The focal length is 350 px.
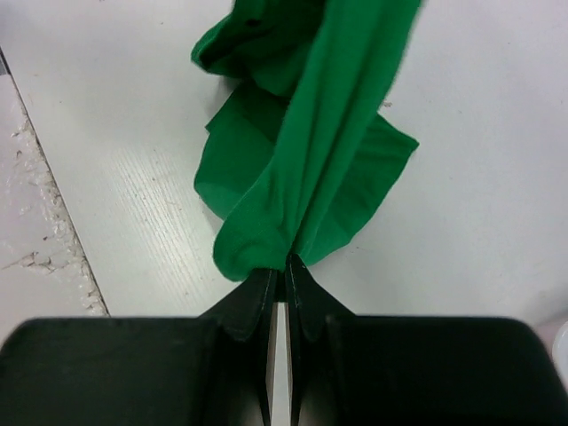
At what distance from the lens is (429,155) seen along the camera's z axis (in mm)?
418

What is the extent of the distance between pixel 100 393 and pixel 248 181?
1.150 ft

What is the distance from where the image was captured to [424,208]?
411mm

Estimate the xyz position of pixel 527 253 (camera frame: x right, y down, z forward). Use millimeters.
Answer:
(290, 49, 406)

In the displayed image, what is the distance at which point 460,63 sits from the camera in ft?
1.420

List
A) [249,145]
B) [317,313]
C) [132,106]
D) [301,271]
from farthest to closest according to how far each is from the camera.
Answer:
[132,106] > [249,145] > [301,271] > [317,313]

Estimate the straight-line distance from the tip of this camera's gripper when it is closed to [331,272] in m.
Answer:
0.262

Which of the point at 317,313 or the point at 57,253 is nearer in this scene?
the point at 317,313

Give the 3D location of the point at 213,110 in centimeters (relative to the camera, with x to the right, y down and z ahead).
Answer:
(-8.1, -12.2, 42.0)

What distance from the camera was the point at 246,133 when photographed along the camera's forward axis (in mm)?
396

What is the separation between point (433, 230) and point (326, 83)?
328 millimetres

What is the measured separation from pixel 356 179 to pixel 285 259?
0.281 m

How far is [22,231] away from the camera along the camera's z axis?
1.308ft

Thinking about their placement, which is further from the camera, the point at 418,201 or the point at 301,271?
the point at 418,201

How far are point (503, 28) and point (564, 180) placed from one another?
0.205 m

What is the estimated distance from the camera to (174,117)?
1.374ft

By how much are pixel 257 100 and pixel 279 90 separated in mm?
37

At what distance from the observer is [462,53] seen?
1.426ft

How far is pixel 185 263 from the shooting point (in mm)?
399

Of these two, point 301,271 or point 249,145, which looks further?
point 249,145

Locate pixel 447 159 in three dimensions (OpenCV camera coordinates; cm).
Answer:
(20.1, -6.3, 41.8)

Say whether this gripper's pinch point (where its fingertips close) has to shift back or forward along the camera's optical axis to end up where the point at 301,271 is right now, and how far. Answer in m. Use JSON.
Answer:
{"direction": "back", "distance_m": 0.031}

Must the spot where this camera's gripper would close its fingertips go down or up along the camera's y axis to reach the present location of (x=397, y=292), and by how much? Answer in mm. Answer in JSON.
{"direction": "down", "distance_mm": 72}

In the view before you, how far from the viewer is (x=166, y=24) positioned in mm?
433

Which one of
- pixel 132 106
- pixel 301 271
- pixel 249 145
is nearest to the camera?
pixel 301 271

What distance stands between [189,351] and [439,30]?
1.680 ft

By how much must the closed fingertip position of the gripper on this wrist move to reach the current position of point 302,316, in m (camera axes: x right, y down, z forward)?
(0.005, 0.003, -0.070)
